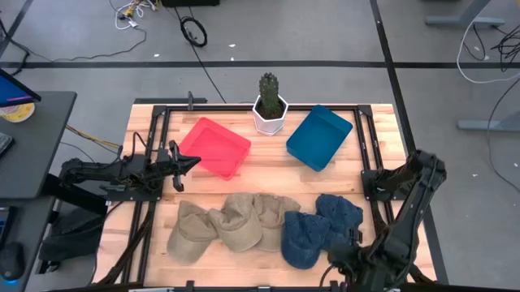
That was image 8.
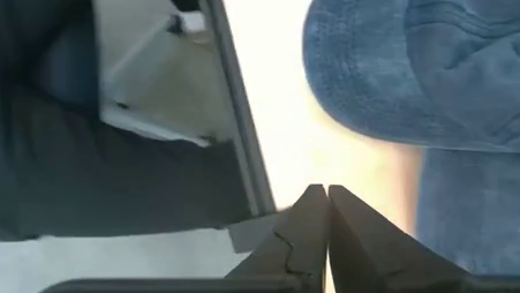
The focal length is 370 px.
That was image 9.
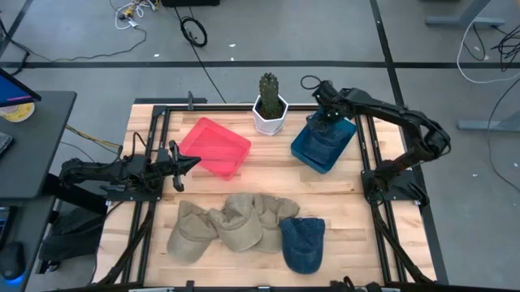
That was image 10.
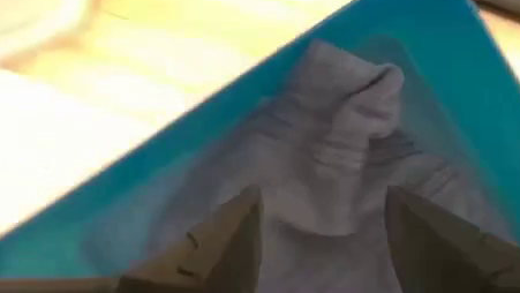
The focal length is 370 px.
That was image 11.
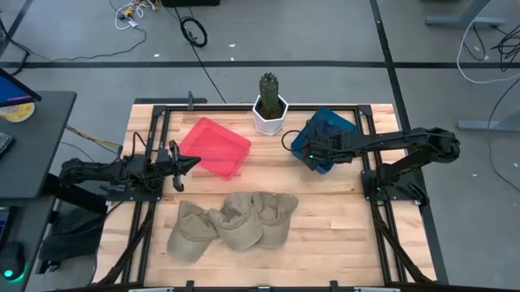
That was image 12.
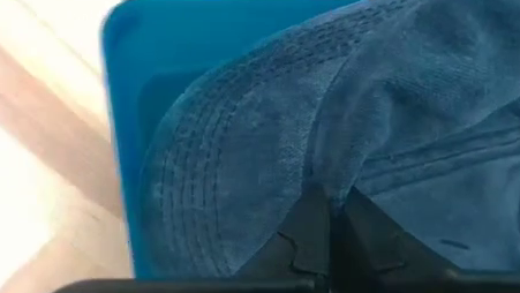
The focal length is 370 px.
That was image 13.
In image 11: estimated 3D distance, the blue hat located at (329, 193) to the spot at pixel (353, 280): 0.05 metres
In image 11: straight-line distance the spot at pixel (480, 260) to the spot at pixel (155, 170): 0.19 metres
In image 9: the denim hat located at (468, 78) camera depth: 0.18 metres
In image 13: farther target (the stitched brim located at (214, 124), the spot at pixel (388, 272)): The stitched brim located at (214, 124)
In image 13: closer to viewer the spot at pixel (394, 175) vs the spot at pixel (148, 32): The spot at pixel (394, 175)
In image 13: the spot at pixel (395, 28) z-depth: 0.11 metres
